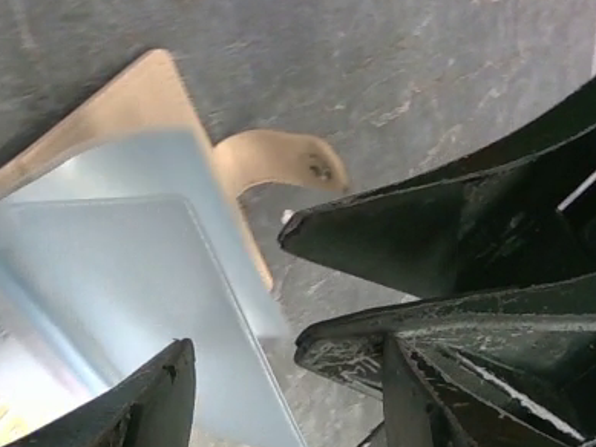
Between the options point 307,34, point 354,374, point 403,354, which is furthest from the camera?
point 307,34

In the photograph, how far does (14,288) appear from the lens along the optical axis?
14.9 cm

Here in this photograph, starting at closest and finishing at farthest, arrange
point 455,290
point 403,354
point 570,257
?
point 403,354, point 570,257, point 455,290

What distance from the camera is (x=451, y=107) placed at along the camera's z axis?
35.6cm

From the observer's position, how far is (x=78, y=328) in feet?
0.537

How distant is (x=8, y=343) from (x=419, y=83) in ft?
0.794

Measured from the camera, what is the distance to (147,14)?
0.183 m

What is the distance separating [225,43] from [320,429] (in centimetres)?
19.0

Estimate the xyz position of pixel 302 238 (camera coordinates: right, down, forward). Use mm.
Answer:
(1, 5, 187)

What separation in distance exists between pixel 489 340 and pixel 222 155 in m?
0.113

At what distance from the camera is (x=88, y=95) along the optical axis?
171 mm

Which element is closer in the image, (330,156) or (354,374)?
(354,374)

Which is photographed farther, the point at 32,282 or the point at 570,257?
the point at 570,257

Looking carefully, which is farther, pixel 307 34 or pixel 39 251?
pixel 307 34

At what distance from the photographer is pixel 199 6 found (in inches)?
7.79

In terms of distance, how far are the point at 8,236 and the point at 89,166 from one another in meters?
0.029

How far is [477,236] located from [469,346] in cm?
5.8

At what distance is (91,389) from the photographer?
171 millimetres

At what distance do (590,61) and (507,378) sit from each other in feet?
1.690

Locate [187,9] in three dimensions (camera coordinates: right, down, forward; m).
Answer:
(-0.035, -0.066, 0.194)

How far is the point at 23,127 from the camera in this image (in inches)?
6.17

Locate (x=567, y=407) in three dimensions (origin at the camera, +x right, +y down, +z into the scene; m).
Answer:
(0.072, 0.050, 0.157)

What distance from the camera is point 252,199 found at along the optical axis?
0.230 m
